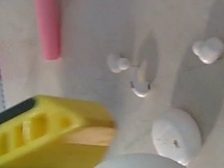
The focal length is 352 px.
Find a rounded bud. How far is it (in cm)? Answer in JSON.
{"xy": [207, 50], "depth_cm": 26.3}
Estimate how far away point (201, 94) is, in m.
0.29
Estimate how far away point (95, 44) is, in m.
0.41
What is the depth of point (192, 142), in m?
0.29
